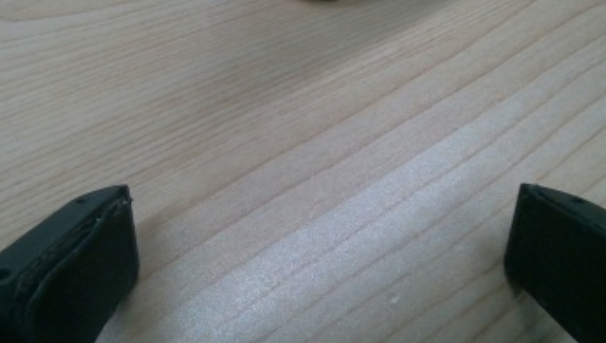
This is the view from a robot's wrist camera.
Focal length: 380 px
The distance between the camera and the spot at pixel [256, 249] comes out to 100 mm.
Measured from the camera, the spot at pixel [288, 193] is 107 mm away.
The spot at pixel [272, 177] is at a depth of 109 mm.
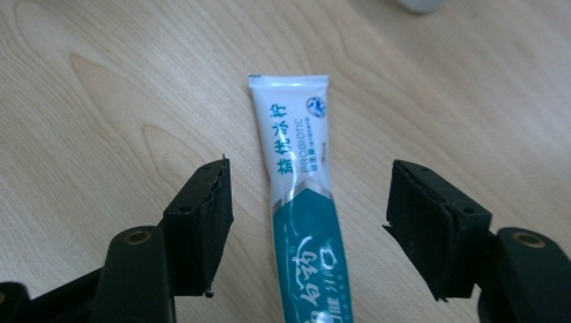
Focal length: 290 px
The distance between the camera and the spot at pixel [51, 109] comes out to 153 mm.
Measured from the camera, the spot at pixel [325, 307] is 134 mm away.
The spot at pixel [267, 267] is at a depth of 154 mm.
